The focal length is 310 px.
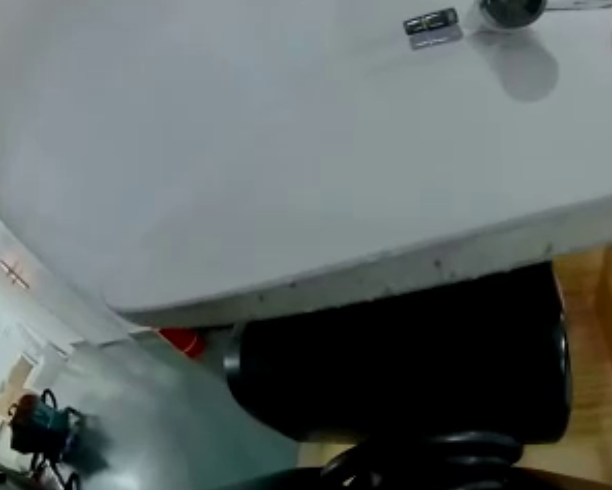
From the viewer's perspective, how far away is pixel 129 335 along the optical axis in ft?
7.46

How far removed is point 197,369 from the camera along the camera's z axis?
153.0 centimetres

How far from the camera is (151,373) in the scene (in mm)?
1749

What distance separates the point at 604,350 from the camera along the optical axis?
6.06 inches

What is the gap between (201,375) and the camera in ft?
4.85

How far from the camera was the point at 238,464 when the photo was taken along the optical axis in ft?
3.22

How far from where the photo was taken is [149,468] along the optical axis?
122.1 centimetres

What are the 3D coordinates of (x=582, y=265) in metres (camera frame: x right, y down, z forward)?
(0.203, 0.006, 0.175)

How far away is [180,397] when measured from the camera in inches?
56.93

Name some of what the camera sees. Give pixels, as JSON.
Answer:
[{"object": "black hair dryer", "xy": [400, 354]}]

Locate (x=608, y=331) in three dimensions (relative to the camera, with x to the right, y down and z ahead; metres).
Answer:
(0.218, 0.055, 0.151)
